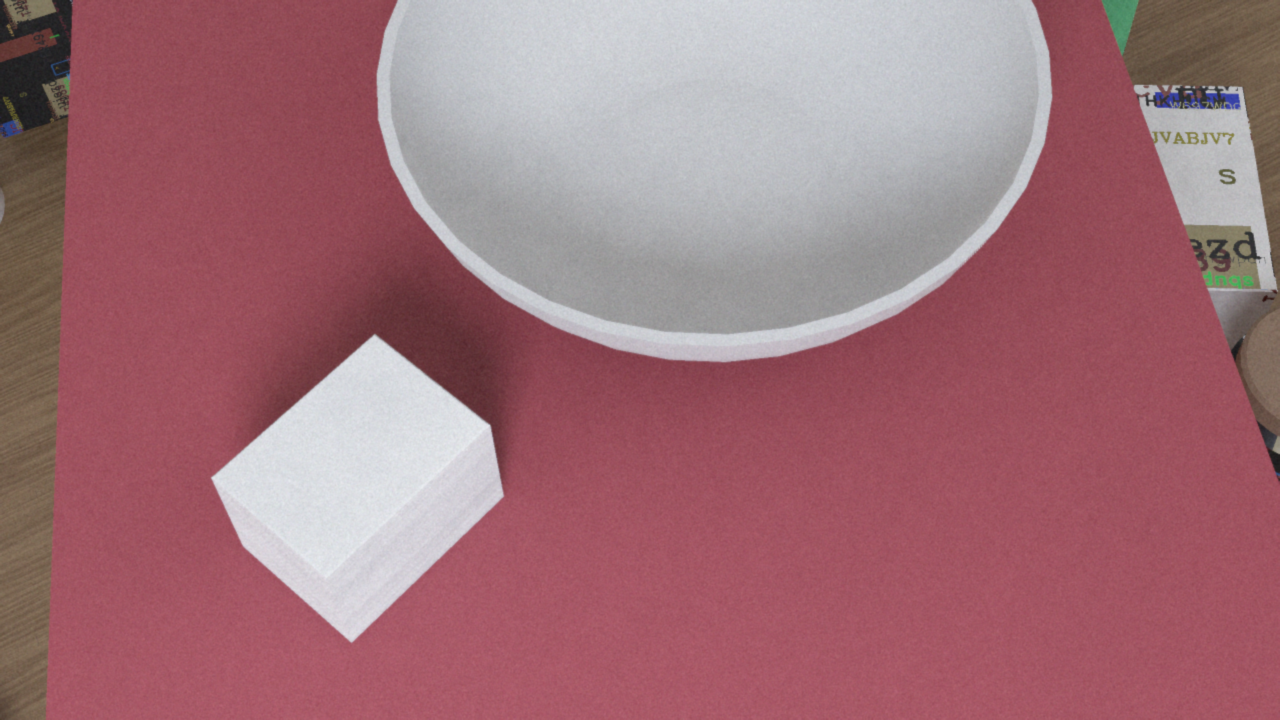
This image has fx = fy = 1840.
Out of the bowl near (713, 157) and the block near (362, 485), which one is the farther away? The bowl
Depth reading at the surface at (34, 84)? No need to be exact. About 39 inches
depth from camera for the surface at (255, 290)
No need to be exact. About 18 inches
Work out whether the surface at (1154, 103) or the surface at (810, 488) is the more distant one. The surface at (1154, 103)
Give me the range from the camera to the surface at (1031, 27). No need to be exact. About 17 inches
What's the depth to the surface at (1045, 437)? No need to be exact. About 17 inches
